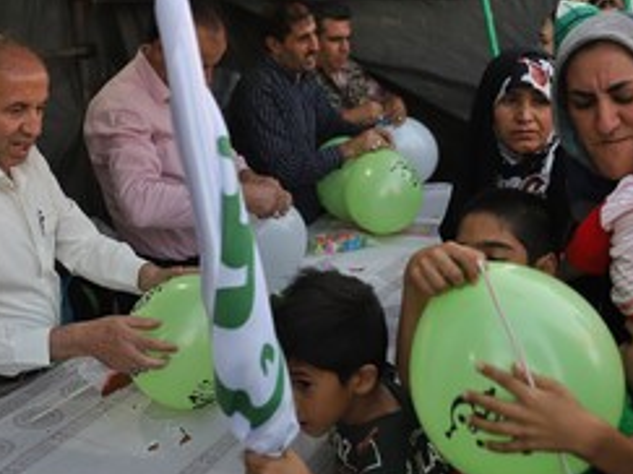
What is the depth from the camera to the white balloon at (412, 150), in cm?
433.0
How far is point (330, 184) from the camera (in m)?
3.842
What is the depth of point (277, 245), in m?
3.053
